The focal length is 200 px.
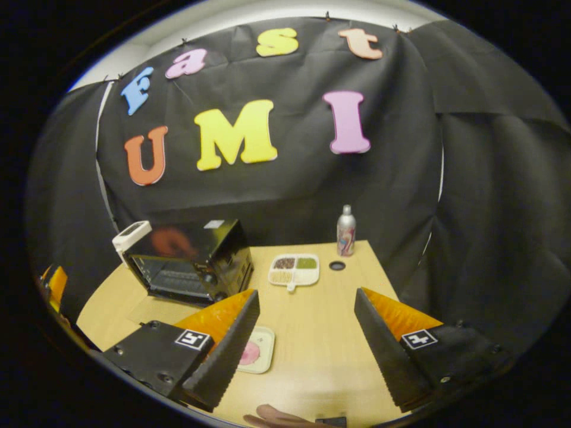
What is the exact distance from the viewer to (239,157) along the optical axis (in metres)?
0.716

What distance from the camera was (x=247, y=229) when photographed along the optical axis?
0.815 metres

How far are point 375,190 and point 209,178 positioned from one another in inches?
27.43

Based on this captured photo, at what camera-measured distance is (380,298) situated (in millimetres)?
116

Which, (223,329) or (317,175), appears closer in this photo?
(223,329)

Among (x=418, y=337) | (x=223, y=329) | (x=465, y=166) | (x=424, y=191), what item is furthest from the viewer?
(x=424, y=191)

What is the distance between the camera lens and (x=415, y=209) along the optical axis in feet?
2.442

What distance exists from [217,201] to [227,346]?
759 mm

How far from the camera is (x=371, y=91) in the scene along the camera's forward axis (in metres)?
0.571

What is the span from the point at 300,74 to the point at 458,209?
92.5 cm

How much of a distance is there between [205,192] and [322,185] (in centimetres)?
49.0

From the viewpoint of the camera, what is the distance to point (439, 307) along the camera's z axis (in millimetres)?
615

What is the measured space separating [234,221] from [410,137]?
80.2 centimetres

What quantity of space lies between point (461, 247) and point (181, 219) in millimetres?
1253

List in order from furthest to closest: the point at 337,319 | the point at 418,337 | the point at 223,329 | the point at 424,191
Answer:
the point at 424,191
the point at 337,319
the point at 223,329
the point at 418,337

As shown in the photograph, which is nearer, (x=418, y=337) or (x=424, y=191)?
(x=418, y=337)

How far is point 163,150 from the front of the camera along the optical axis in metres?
0.703

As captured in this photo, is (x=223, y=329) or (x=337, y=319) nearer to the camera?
(x=223, y=329)

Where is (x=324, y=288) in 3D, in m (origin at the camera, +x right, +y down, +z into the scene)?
(0.112, 0.252, 0.522)

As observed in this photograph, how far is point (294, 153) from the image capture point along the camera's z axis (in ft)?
2.311

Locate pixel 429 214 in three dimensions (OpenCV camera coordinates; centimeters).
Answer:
(69.9, 0.1, 74.6)

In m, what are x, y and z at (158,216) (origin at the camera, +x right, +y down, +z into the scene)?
(-0.622, 0.011, 0.783)

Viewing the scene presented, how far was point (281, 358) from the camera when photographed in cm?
30.3
